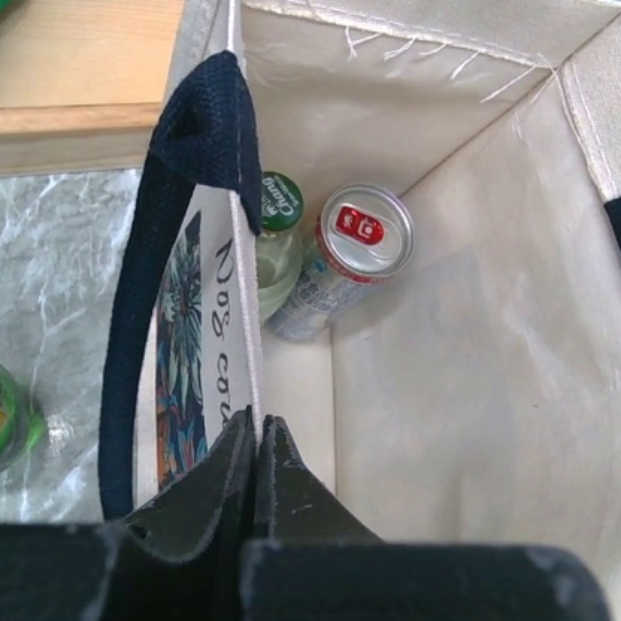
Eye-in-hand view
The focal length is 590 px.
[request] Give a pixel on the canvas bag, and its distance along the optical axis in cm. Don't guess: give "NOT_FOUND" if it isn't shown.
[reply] x=482, y=384, 28.3 centimeters
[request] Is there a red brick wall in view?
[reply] No
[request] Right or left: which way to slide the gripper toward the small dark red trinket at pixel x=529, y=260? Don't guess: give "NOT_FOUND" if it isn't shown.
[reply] NOT_FOUND
